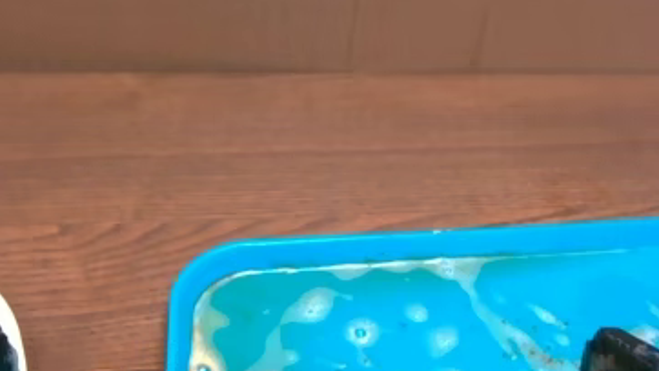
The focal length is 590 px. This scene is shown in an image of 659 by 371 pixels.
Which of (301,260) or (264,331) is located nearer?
(264,331)

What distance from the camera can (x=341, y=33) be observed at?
0.60m

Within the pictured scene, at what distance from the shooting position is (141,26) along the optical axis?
21.87 inches

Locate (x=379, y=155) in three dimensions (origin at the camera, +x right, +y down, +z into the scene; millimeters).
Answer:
(40, -25, 487)

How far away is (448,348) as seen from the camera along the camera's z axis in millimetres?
318

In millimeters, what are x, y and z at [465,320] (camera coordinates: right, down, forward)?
(74, 74, 335)

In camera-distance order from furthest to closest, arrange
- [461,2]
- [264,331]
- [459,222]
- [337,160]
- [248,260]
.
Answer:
[461,2] > [337,160] > [459,222] > [248,260] > [264,331]

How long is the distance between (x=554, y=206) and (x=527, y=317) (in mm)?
130

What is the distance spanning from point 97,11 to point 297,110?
0.701 ft

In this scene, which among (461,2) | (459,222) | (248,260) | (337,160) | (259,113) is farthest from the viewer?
(461,2)

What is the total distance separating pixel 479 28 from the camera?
24.45 inches

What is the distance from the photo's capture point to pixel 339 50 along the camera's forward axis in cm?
60.5

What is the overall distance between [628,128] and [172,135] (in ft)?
1.38

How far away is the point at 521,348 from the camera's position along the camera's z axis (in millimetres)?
323

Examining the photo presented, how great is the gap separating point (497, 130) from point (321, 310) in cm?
28.9

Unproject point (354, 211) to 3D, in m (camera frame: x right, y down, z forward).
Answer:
(0.016, 0.018, 0.418)

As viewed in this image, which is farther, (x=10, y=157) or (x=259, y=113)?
(x=259, y=113)

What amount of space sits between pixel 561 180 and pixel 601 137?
0.10 m

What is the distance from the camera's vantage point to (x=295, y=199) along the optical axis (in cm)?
42.5

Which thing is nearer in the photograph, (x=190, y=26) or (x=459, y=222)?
(x=459, y=222)

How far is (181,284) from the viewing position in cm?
32.2

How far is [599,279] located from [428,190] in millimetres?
129

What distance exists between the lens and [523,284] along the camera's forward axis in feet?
1.20
